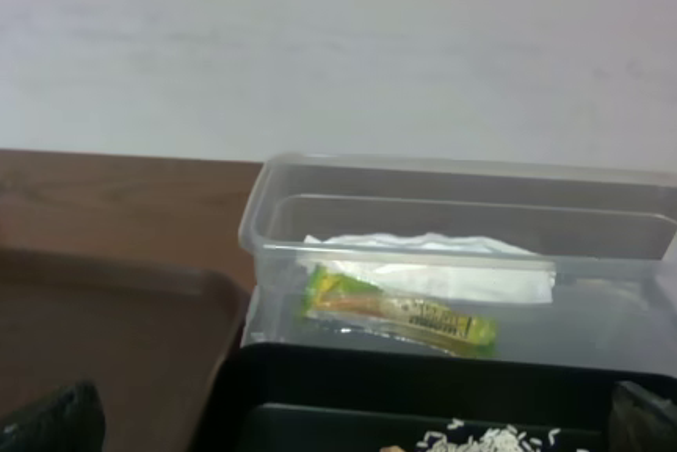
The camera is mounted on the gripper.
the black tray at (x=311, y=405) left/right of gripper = left
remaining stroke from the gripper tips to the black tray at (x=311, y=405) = 164 millimetres
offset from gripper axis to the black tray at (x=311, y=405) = left: 22 millimetres, down: 146 millimetres
